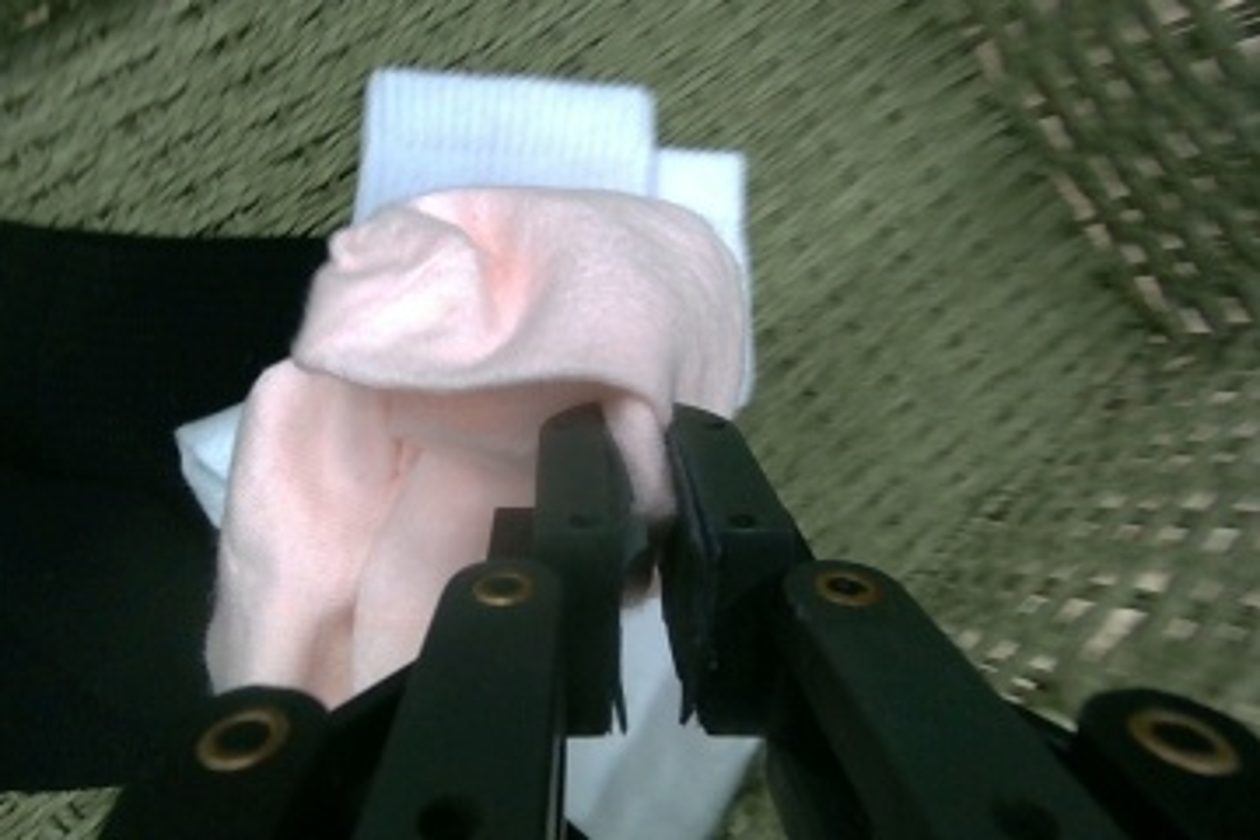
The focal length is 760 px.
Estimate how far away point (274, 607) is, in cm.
11.2
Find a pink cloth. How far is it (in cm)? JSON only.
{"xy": [512, 306], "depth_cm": 12.2}
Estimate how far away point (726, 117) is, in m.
0.214
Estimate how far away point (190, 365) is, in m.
0.167
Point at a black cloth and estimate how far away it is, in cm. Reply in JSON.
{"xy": [15, 537], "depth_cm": 14.6}
